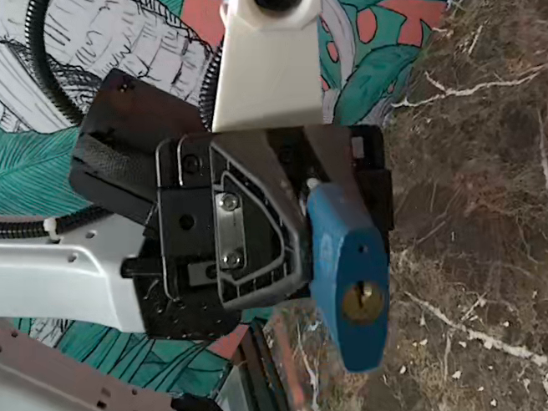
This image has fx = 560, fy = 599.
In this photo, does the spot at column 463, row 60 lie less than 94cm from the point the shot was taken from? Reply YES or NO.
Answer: YES
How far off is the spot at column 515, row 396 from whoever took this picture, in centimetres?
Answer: It's roughly 39.4cm from the lens.
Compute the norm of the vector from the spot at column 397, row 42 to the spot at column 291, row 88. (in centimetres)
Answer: approx 63.9cm
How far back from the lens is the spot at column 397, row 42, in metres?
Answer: 0.819m, roughly.
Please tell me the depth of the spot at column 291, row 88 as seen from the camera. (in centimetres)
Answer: The camera is 23.5cm from the spot at column 291, row 88.
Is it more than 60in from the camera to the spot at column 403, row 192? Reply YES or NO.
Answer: NO
